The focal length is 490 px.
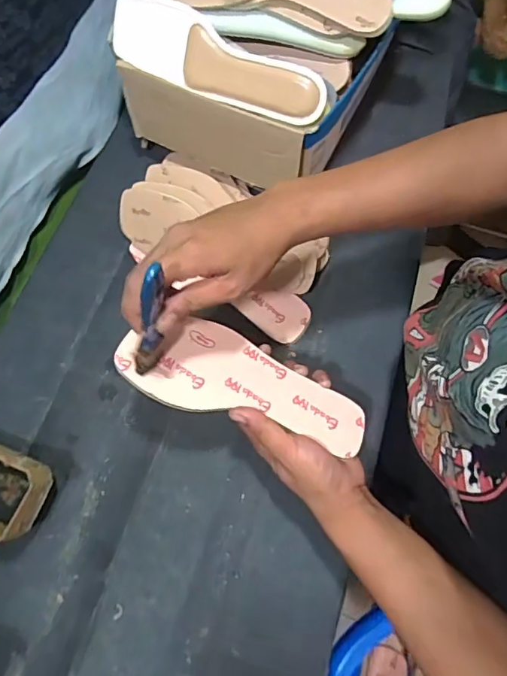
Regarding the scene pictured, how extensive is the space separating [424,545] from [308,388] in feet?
0.52

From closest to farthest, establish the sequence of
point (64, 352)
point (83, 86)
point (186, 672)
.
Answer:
1. point (186, 672)
2. point (64, 352)
3. point (83, 86)

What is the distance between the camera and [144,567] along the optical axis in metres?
0.57

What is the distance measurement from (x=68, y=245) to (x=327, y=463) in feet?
1.41

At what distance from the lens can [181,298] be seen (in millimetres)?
376

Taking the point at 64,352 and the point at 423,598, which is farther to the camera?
the point at 64,352

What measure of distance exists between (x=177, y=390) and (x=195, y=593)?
0.747 ft

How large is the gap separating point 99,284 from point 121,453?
0.680 ft

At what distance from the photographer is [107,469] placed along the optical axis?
0.61 meters

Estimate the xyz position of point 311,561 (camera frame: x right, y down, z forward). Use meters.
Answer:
(0.060, 0.214, 0.564)

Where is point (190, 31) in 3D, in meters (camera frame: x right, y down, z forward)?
(-0.070, -0.338, 0.477)

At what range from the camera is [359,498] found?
18.44 inches

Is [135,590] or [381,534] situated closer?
[381,534]

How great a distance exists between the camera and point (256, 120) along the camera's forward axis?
47.9 centimetres

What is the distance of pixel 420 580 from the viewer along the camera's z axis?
1.447ft

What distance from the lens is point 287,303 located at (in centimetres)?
60.3

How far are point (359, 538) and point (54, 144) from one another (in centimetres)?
78.1

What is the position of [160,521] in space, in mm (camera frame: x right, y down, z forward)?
(-97, 179, 574)

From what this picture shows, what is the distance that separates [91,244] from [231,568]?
0.42 metres

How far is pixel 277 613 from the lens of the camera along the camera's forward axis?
55.9 cm

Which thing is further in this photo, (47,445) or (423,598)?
(47,445)

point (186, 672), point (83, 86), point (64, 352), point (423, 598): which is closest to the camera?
point (423, 598)

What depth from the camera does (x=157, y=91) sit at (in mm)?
504
